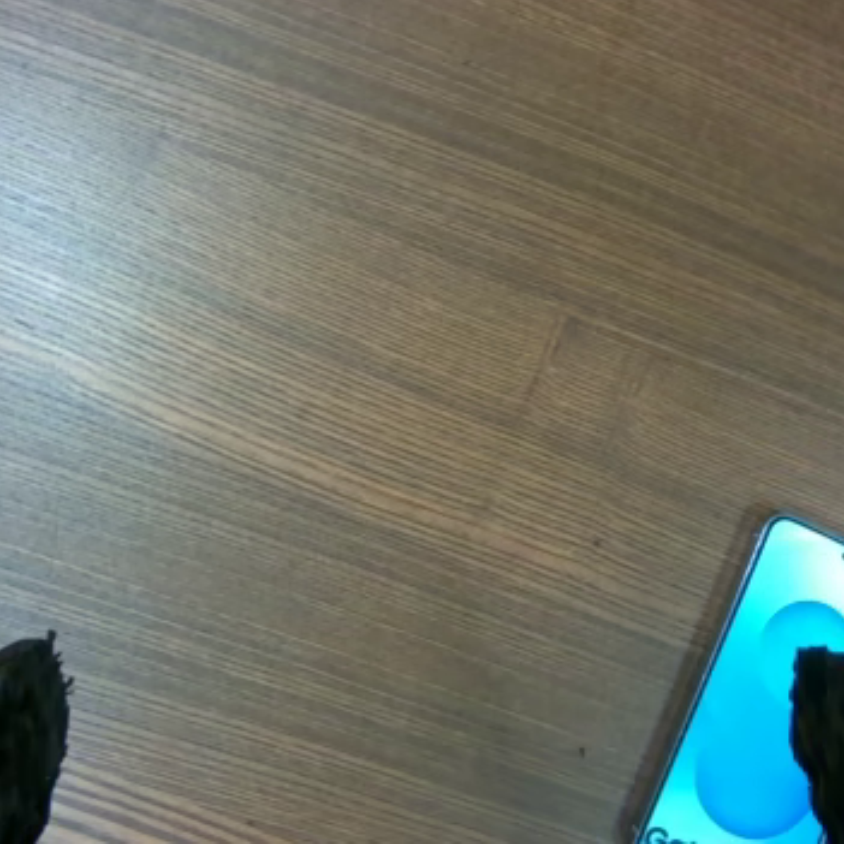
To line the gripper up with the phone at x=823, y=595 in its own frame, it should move 6 inches right and 5 inches down.
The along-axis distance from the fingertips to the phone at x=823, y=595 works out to 7 inches.
